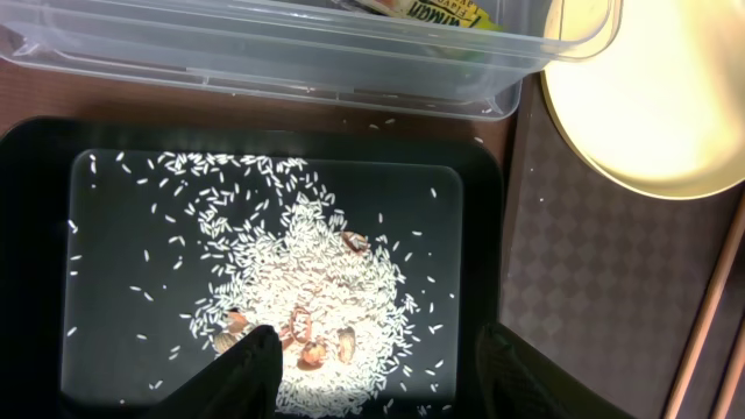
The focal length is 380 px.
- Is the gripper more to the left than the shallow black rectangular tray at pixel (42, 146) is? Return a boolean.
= false
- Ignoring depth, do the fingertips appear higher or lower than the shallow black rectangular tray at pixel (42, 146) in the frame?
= lower
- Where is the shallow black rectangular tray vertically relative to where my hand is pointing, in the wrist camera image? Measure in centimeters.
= 1.3 up
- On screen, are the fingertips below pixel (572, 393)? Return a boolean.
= false
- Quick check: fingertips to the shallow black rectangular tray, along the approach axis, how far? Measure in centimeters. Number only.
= 13.0
